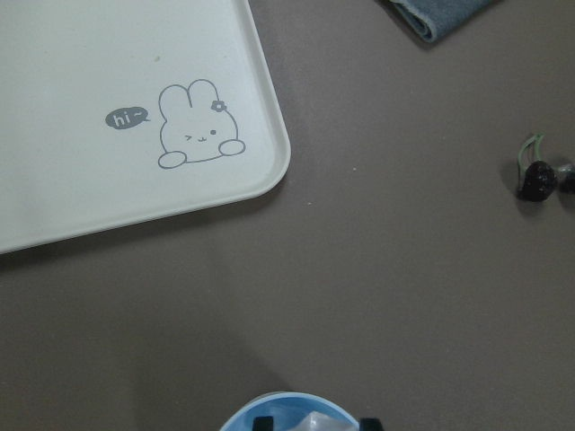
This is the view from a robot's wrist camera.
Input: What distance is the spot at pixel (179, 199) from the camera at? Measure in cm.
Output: 27.5
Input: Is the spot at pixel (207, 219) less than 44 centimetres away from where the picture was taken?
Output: yes
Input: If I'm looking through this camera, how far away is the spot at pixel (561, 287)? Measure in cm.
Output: 28.6
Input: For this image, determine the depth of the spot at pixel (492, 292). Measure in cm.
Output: 28.1
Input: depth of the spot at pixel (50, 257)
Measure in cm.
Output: 25.7
